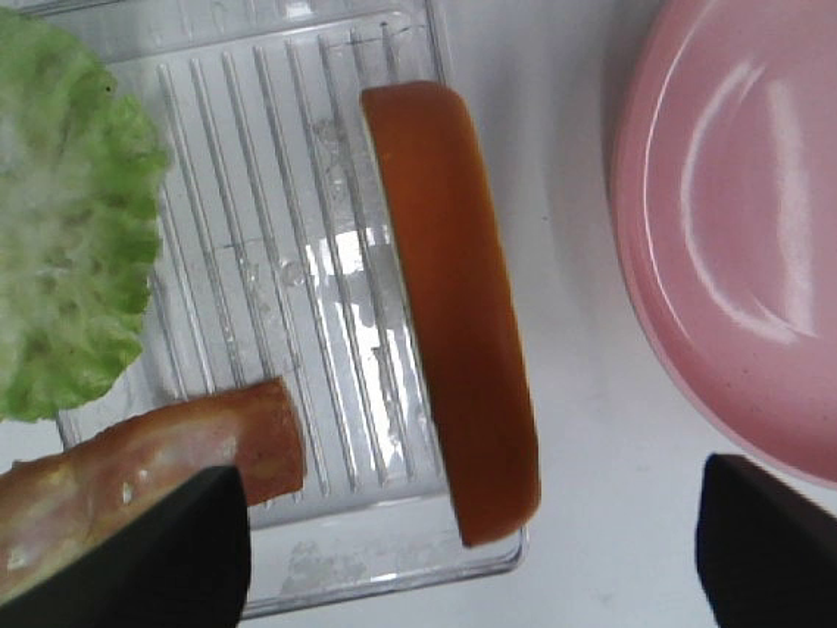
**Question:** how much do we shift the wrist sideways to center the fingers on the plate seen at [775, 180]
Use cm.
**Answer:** Around 11.0 cm right.

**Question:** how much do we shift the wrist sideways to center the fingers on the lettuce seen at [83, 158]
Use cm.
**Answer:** Around 11.6 cm left.

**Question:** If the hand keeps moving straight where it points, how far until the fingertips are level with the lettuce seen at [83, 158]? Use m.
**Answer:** I'd say 0.128 m.

